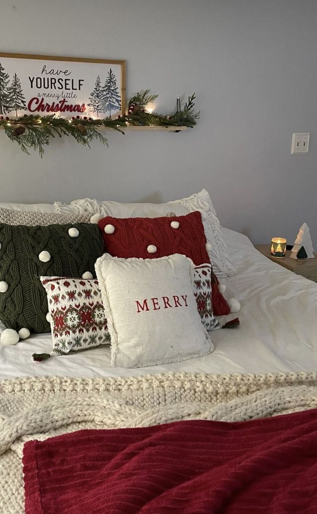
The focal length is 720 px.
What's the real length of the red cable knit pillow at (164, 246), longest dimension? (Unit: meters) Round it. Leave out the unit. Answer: 0.5
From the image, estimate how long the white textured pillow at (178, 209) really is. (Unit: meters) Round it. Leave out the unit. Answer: 0.7
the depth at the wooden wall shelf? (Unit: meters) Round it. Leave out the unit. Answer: 3.4
